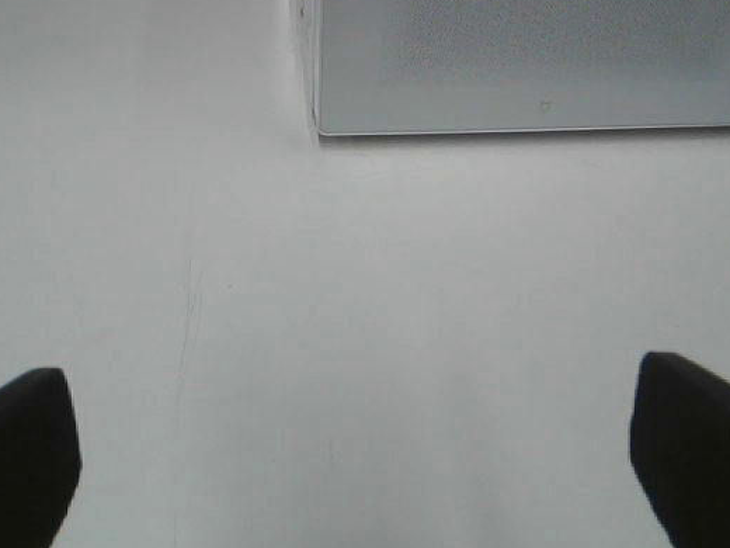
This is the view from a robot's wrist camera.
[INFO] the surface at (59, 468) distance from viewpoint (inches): 4.5
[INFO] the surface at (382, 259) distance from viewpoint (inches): 19.2
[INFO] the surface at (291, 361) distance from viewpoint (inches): 16.9
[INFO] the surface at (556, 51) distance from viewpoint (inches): 20.1
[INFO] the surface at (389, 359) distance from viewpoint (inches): 17.1
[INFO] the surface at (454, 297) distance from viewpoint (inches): 18.5
